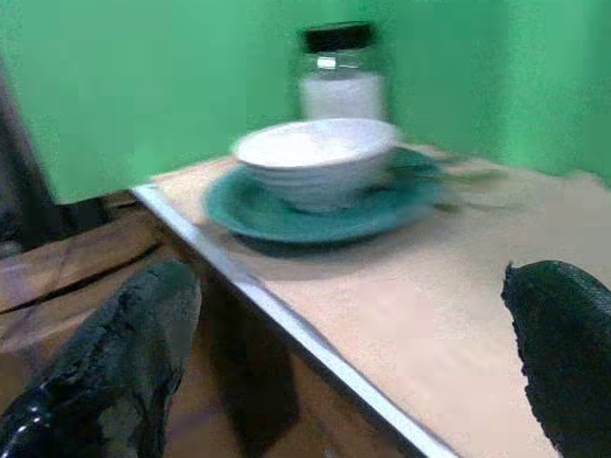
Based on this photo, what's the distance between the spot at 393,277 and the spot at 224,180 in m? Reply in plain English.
Estimated: 0.224 metres.
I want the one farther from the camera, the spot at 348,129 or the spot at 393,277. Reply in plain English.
The spot at 348,129 is deeper.
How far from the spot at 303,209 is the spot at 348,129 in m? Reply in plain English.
Roughly 0.112 metres in a straight line.
